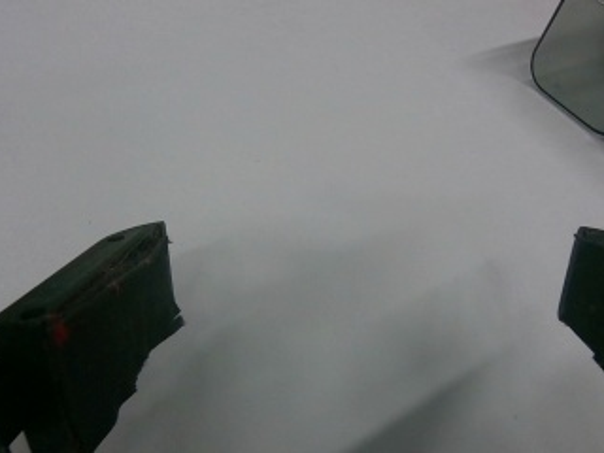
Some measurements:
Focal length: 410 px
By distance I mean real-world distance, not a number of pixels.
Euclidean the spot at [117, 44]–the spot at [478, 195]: 16.7 cm.
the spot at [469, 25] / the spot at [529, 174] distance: 11.8 cm.
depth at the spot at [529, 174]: 16.0 cm.
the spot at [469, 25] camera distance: 23.0 cm.
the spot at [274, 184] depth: 14.5 cm.
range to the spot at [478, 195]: 15.1 cm.
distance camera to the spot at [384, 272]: 12.8 cm.
